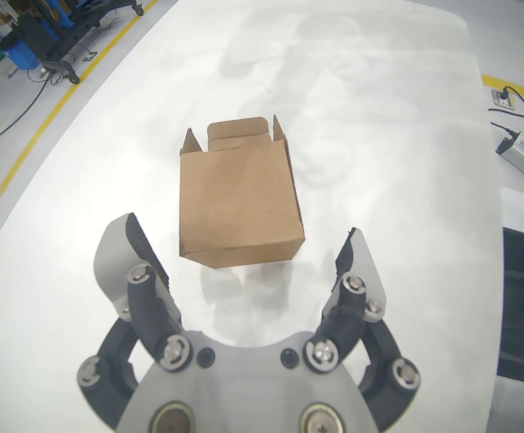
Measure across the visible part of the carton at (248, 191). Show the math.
Actual size: about 8.1 cm
Opposite edges: (179, 199), (294, 186)
Size in pixels = sqrt((294 - 179)^2 + (199 - 186)^2) = 116 px
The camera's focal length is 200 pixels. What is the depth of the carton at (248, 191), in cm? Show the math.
Distance = focal length * actual size / size in pixels = 200 * 8.1 / 116 = 14.0 cm
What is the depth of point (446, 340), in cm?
15.8
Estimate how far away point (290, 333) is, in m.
0.17
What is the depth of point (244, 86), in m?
0.28
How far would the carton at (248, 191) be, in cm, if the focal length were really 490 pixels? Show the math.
Distance = focal length * actual size / size in pixels = 490 * 8.1 / 116 = 34.2 cm
